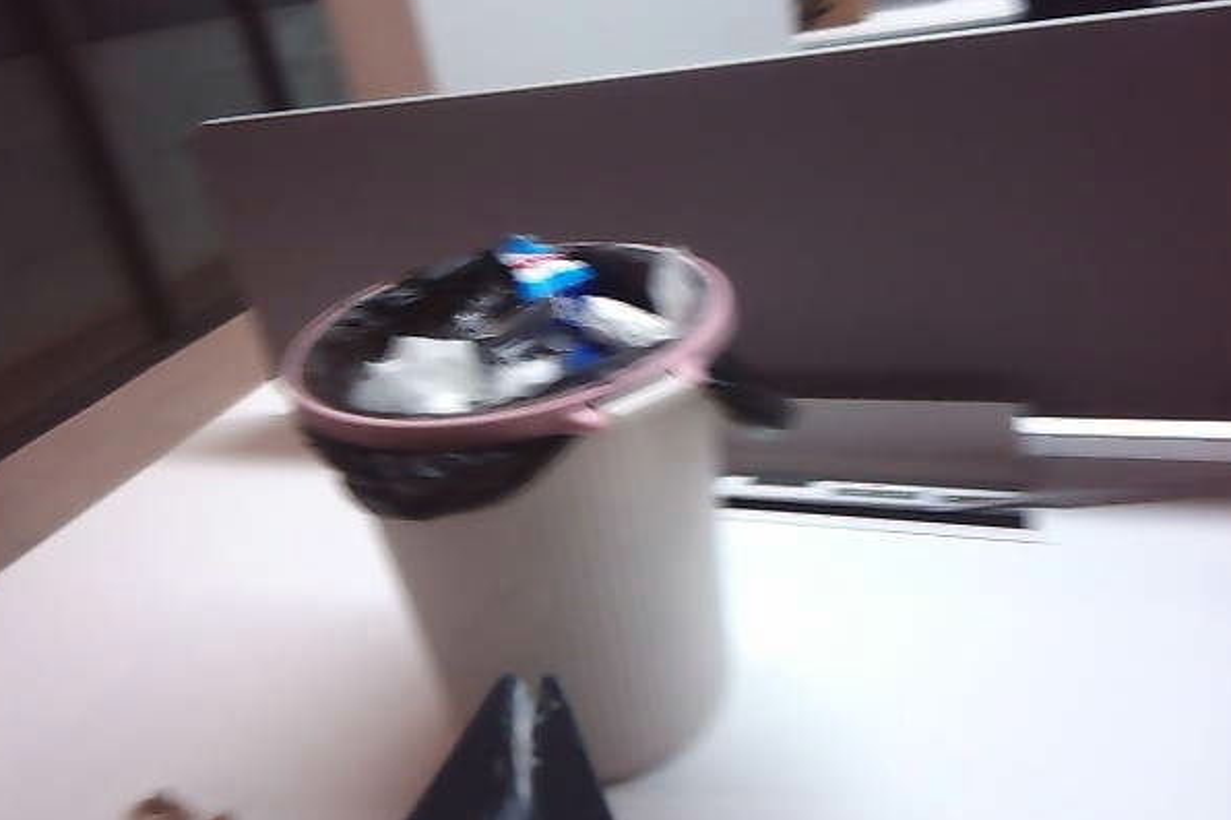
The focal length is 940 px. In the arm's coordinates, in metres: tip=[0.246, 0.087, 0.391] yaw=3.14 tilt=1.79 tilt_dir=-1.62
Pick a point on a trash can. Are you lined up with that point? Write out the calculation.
Trash can: pixel (556, 535)
Spot straight below the gripper: below the picture
Offset right in the picture ≈ -0.058 m
Offset up in the picture ≈ 0.327 m
Picture right, in the arm's axes = (cos(yaw), sin(yaw)) = (cos(3.14), sin(3.14)) = (-1.000, 0.002)
Picture up, in the arm's axes = (-sin(yaw), cos(yaw)) = (-0.002, -1.000)
Move = offset right × picture right + offset up × picture up = -0.058 × (-1.000, 0.002) + 0.327 × (-0.002, -1.000) = (0.057, -0.327) m
New position = tip + move = (0.246, 0.087) + (0.057, -0.327) = (0.303, -0.240) m
Length of the move = √(0.057² + (-0.327)²) = 0.332 m
Lined up (within 0.02 m)? 0.332 ≥ 0.02, so no
